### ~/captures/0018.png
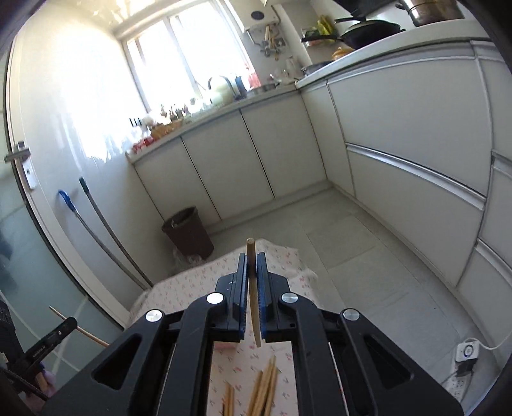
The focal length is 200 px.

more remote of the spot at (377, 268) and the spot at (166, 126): The spot at (166, 126).
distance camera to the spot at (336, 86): 25.7 inches.
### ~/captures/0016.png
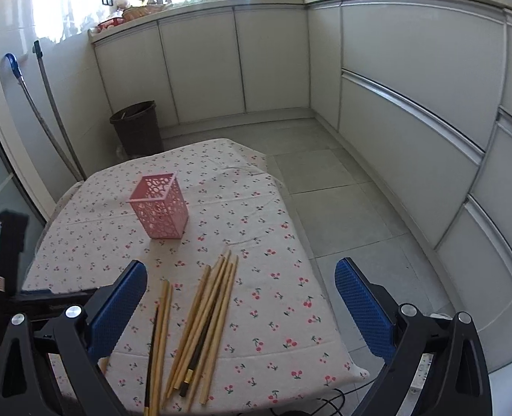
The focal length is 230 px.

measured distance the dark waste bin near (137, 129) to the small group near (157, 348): 39.9 inches.
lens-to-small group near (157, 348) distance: 10.1 inches.
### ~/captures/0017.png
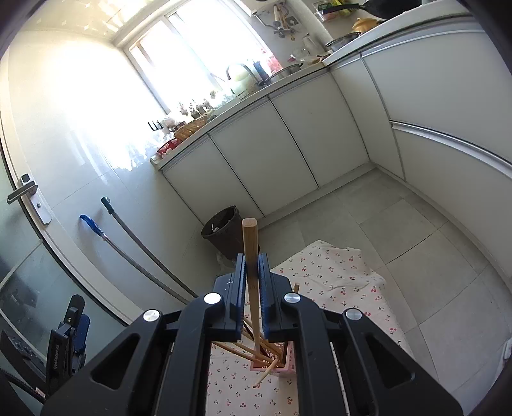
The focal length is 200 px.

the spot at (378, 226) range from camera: 31.3 inches.
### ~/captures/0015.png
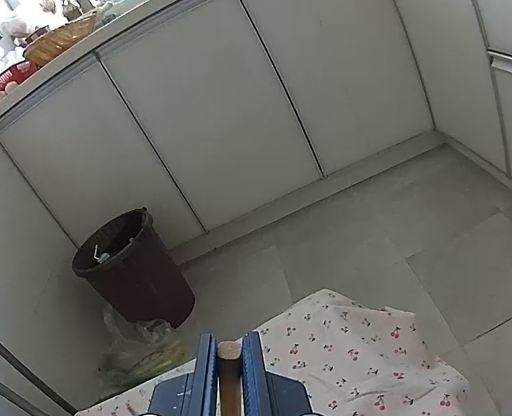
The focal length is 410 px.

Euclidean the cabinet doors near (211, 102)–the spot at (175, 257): 20.2 inches.
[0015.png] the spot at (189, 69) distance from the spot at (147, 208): 17.2 inches.
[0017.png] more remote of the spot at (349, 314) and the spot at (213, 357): The spot at (213, 357).
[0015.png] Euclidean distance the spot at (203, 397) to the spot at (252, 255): 45.3 inches.
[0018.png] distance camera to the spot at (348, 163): 35.2 inches.
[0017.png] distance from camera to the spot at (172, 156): 43.7 inches.
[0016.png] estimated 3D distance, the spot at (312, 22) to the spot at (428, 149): 36.7 inches.
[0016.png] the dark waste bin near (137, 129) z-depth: 38.2 inches.
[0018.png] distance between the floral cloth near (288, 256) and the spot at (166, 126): 45.7 inches.
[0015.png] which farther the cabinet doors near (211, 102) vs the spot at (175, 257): The spot at (175, 257).
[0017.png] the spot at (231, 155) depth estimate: 43.9 inches.
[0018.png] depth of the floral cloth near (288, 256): 24.5 inches.
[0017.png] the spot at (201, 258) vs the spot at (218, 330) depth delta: 42.5 inches.
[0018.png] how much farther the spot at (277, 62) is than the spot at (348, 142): 22.1 inches.
